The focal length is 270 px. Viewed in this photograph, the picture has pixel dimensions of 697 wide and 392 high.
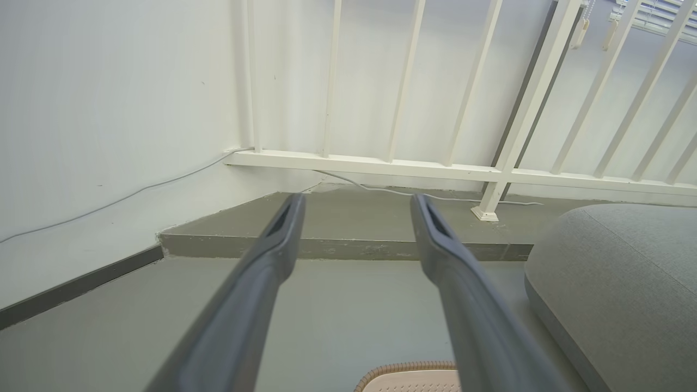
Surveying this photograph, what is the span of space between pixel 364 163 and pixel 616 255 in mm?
559

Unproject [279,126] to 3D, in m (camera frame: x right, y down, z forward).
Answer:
(-0.204, -0.186, 0.800)

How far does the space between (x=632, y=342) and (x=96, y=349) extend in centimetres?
92.9

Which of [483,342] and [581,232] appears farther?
[581,232]

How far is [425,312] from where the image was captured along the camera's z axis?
62.9 cm

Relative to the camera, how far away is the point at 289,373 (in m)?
0.480

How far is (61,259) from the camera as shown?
0.505 metres

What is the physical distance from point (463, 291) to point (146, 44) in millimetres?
651

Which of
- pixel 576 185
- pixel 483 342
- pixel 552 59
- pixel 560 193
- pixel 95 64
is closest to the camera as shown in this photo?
pixel 483 342

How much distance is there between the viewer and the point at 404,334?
57.4 centimetres

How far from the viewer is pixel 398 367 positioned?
37.8 cm

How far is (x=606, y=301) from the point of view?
0.432m

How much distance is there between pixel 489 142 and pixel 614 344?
0.759m

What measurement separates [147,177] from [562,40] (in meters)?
1.061

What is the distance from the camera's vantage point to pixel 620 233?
1.494ft

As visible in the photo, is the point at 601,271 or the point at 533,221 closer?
the point at 601,271

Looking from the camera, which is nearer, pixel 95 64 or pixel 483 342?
pixel 483 342

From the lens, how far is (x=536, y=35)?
82.9 centimetres

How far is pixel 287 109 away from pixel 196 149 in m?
0.283

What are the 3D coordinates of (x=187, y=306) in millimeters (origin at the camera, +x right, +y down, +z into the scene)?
(-351, 263, 571)

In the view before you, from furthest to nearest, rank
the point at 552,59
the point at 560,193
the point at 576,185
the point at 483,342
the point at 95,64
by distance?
the point at 560,193
the point at 576,185
the point at 552,59
the point at 95,64
the point at 483,342

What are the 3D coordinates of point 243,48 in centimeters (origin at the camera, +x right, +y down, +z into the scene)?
(-24.3, -32.7, 61.4)

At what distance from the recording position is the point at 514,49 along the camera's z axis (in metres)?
0.851
